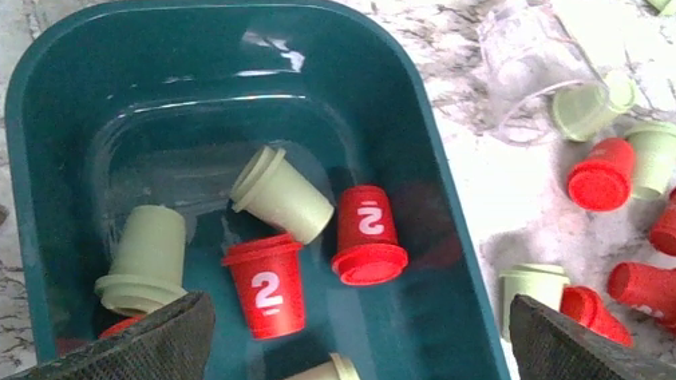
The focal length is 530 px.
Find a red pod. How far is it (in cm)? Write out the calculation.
Position in the image: (263, 265)
Edges: (258, 239), (279, 336)
Apparent size = √((279 − 258)² + (336 − 239)²) = 99 px
Real size ≈ 4.3 cm
Depth = focal length × real size / apparent size = 530 × 4.3 / 99 = 23.0 cm
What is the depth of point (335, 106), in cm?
27.8
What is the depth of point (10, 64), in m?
0.244
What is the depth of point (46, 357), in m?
0.165
